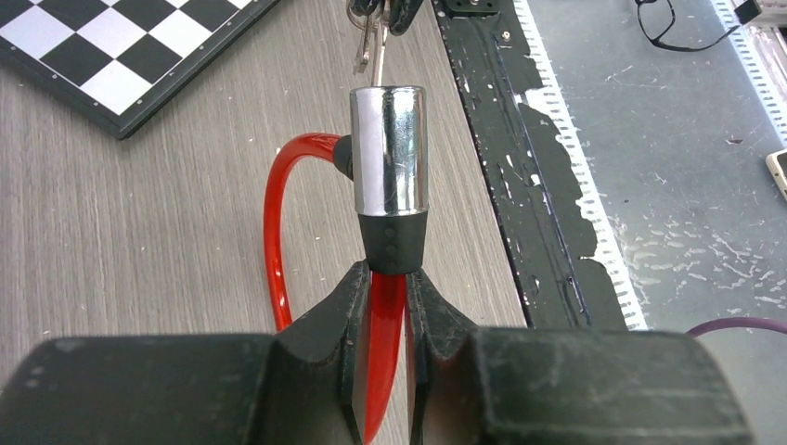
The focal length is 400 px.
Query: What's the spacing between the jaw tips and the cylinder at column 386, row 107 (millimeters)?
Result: 62 millimetres
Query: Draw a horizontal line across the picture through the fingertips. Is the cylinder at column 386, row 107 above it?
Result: yes
